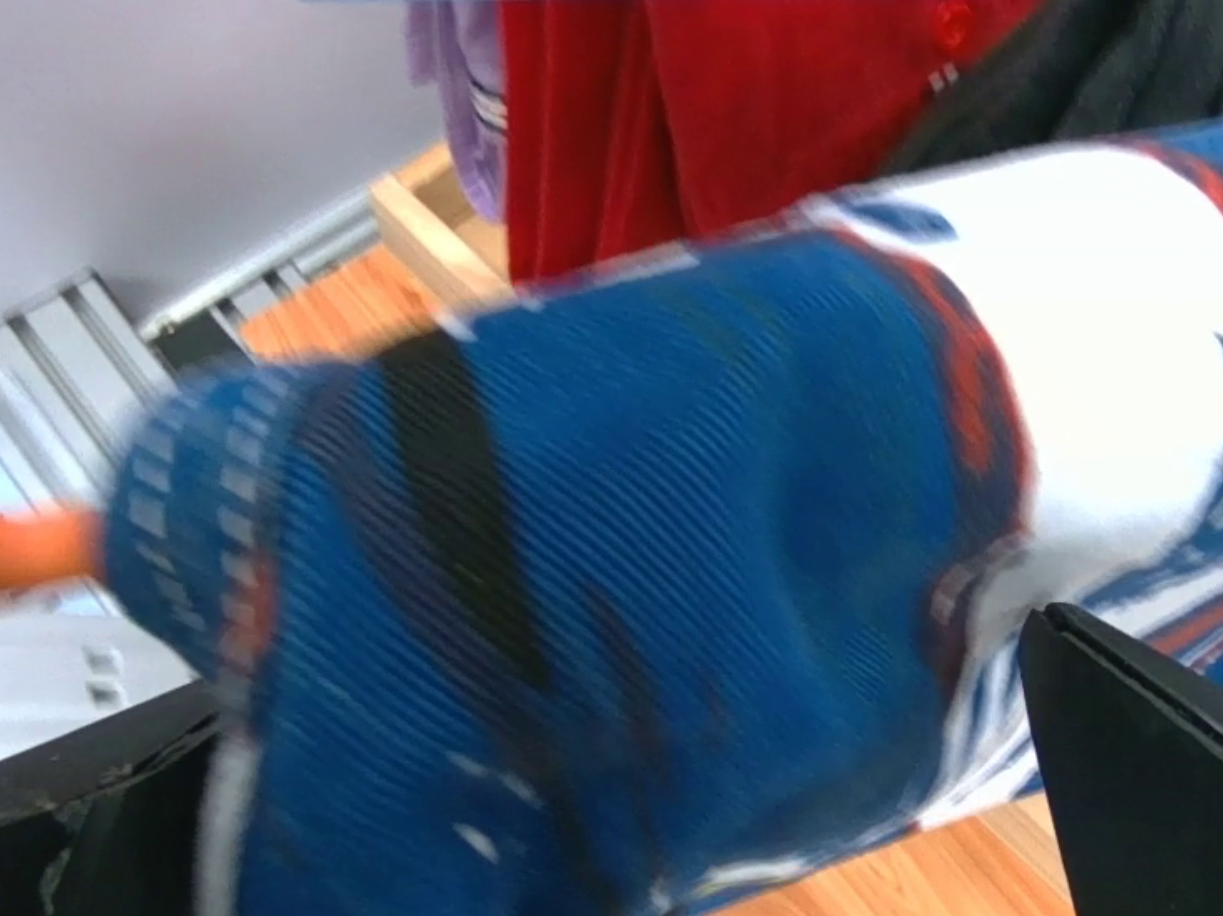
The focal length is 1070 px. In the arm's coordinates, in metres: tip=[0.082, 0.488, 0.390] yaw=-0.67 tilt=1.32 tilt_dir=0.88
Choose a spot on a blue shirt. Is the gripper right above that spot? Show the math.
Blue shirt: pixel (717, 563)
Where the gripper would land: (715, 630)
Offset right in the picture: about -0.004 m
Offset up in the picture: about -0.013 m (measured in the arm's xy plane; from this camera angle, the point appears above the landing spot)
Picture right, in the arm's axes = (cos(yaw), sin(yaw)) = (cos(-0.67), sin(-0.67)) = (0.784, -0.621)
Picture up, in the arm's axes = (-sin(yaw), cos(yaw)) = (0.621, 0.784)
Move = offset right * picture right + offset up * picture up = -0.004 * (0.784, -0.621) + (-0.013) * (0.621, 0.784) = (-0.011, -0.008) m
Goal = tip + move = (0.082, 0.488) + (-0.011, -0.008) = (0.071, 0.480) m
Length of the move = sqrt((-0.011)^2 + (-0.008)^2) = 0.014 m
Lined up (within 0.02 m)? 0.014 < 0.02, so yes
